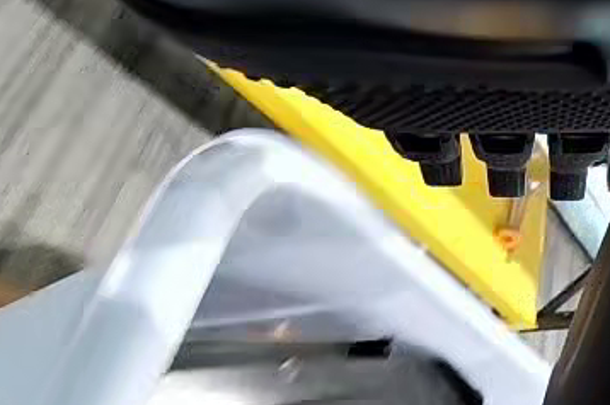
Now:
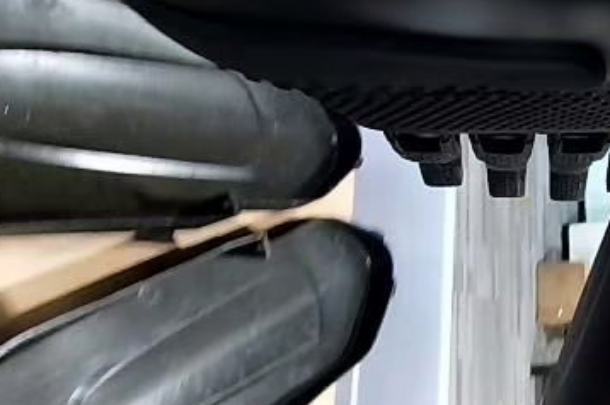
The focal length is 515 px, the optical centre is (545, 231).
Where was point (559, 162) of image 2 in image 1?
on the gripper
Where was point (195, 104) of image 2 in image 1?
out of view
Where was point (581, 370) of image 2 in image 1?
on the gripper
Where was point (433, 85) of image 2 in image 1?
on the gripper
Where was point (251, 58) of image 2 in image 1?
on the gripper
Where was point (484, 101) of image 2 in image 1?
on the gripper
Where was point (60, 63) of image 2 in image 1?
out of view
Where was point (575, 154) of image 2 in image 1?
on the gripper
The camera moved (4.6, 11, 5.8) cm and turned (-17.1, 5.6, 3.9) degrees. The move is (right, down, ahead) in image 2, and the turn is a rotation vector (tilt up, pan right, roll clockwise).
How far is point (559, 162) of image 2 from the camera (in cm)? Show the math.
Match in image 1: it moves with the camera, so can't triangulate
Depth ≈ 15.3 cm
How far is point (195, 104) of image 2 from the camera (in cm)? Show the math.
Match in image 1: out of view, so can't triangulate
Depth ≈ 27.6 cm
